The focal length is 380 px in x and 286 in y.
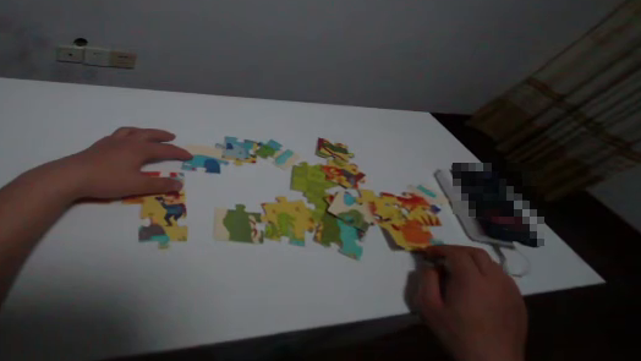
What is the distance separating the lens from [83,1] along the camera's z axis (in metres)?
0.91

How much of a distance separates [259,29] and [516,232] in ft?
3.85

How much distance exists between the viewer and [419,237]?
1.857 ft

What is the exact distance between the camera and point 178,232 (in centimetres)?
42.3

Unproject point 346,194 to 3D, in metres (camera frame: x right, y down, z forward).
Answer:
(0.032, 0.021, 0.564)

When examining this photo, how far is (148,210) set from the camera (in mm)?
423

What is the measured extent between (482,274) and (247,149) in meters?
0.33

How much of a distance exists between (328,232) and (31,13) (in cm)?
118.1

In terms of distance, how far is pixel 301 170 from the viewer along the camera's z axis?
22.18 inches

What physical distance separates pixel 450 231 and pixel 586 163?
1.71 m

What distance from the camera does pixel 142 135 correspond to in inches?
17.90

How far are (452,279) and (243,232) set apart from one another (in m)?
0.23

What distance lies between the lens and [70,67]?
43.20 inches

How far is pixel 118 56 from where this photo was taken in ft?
3.65

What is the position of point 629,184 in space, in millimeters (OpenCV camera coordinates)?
(1243, -13, 1853)

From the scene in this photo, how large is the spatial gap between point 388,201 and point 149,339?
0.37 metres

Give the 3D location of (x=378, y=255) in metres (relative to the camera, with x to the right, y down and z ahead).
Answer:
(0.064, 0.111, 0.517)

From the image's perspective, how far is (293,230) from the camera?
19.08 inches
